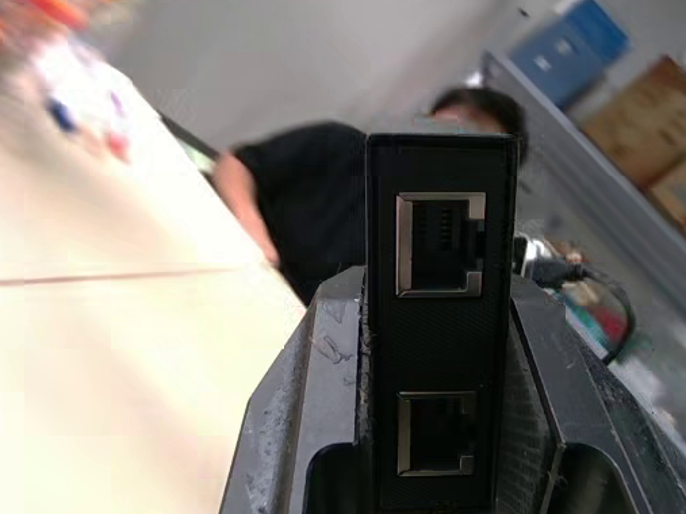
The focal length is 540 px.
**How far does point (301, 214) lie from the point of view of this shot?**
1.017 m

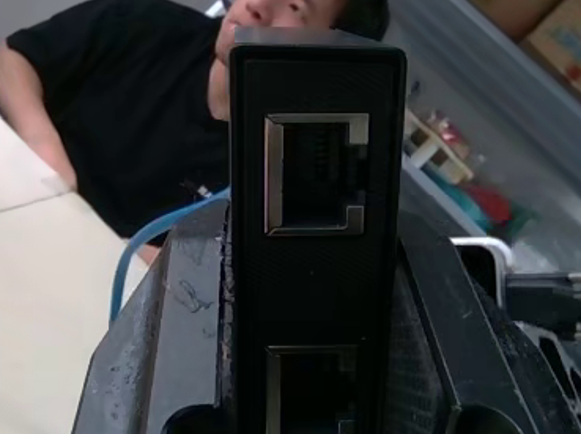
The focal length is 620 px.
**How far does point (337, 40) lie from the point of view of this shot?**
0.082 m

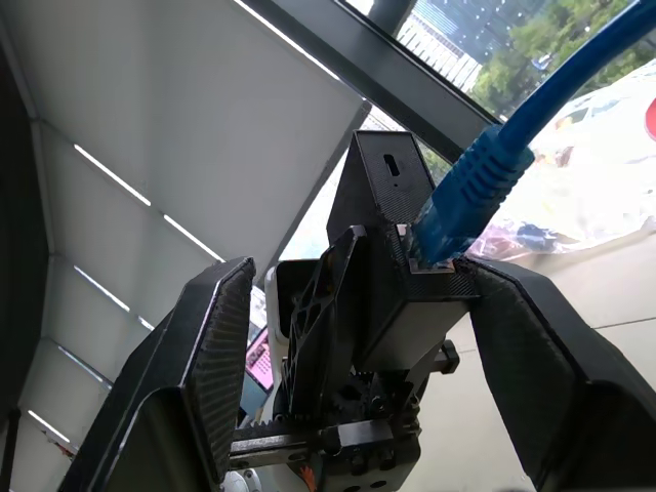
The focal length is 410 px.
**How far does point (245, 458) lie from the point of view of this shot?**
0.128 m

